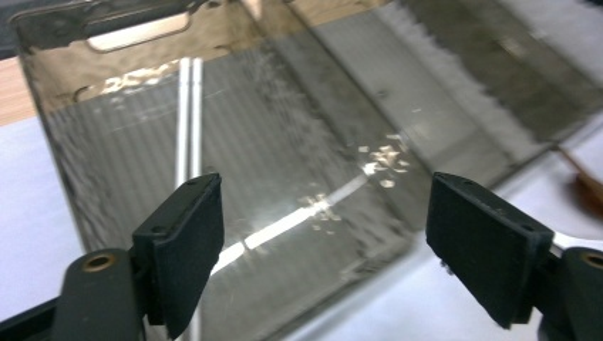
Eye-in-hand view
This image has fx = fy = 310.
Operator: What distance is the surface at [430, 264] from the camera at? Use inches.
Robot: 9.7 in
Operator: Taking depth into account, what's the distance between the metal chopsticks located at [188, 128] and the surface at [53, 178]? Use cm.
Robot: 10.7 cm
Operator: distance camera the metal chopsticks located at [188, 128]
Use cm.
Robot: 26.1 cm
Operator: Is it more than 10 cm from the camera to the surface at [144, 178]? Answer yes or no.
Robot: yes
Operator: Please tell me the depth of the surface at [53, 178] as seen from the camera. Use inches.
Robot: 9.3 in
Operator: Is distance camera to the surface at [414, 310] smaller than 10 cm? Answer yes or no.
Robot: no
